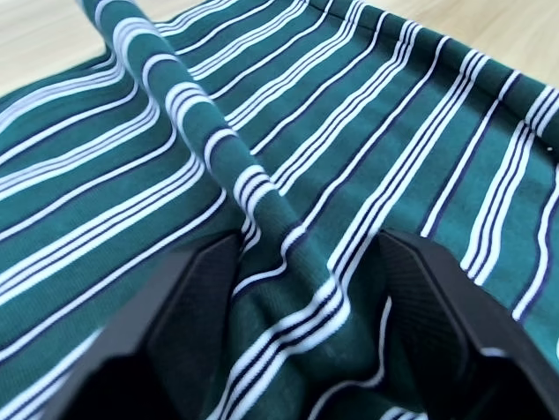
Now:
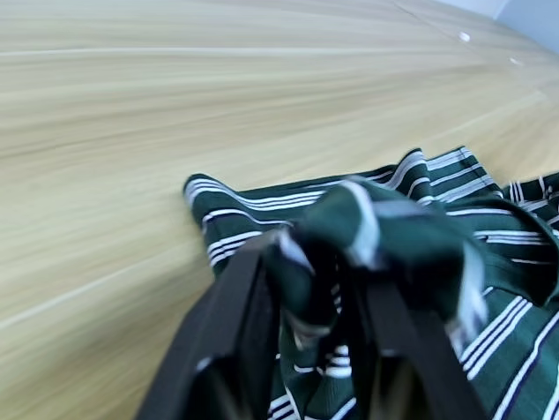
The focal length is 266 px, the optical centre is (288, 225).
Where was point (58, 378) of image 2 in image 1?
out of view
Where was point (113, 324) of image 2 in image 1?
out of view
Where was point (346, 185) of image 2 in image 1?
moved
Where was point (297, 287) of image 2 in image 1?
moved
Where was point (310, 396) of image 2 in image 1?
moved
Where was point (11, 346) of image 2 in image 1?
out of view
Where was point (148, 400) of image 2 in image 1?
on the gripper
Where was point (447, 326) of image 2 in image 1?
on the gripper
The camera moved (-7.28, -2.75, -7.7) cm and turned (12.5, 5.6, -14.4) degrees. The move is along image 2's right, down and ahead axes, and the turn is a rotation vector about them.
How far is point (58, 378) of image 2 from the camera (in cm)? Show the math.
Same point in image 1: out of view, so can't triangulate
Depth by eye ≈ 9.4 cm
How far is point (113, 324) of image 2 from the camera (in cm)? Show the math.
Same point in image 1: out of view, so can't triangulate
Depth by eye ≈ 10.9 cm
